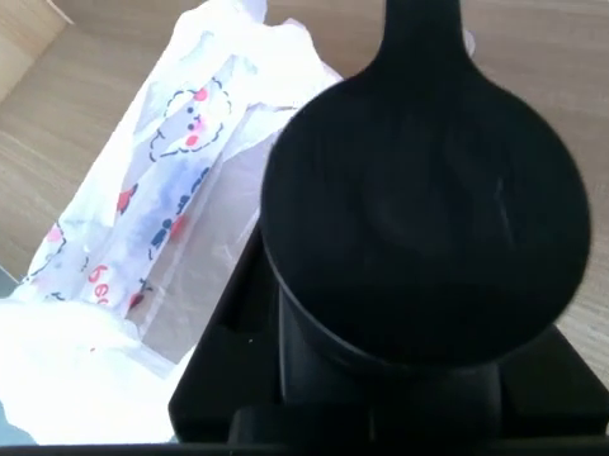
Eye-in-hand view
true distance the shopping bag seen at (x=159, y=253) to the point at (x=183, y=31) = 196 millimeters
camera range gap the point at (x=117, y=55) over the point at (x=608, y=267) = 317 millimeters
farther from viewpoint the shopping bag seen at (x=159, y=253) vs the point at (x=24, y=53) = The point at (x=24, y=53)
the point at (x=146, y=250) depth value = 377 millimeters
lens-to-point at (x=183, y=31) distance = 316 millimeters
